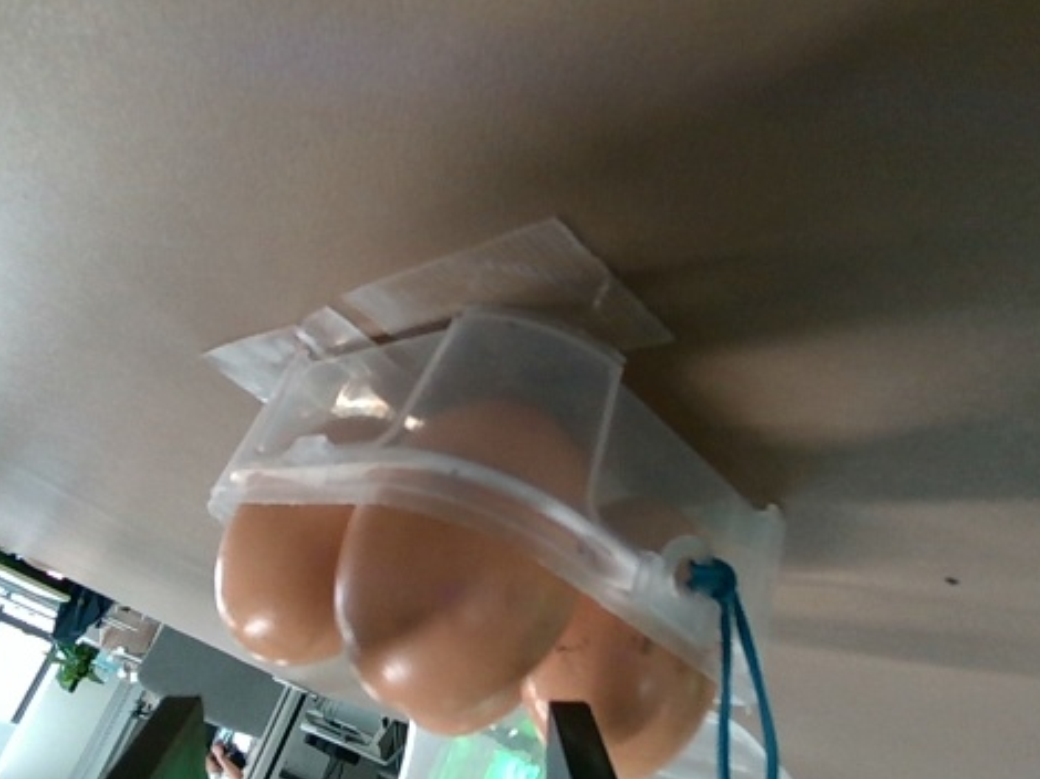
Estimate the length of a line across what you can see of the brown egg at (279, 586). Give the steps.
Real span: about 3.2 cm
Endpoints: (275, 662), (285, 506)
Span in pixels = sqrt((285 - 275)^2 + (662 - 506)^2) = 156 px
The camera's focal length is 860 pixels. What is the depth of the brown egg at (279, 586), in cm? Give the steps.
Distance = focal length * real span / span in pixels = 860 * 3.2 / 156 = 17.6 cm
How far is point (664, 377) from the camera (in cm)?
14.6
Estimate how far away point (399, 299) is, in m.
0.16
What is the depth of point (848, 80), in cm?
8.5
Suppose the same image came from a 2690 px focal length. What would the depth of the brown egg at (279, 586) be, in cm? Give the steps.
Distance = focal length * real span / span in pixels = 2690 * 3.2 / 156 = 55.2 cm
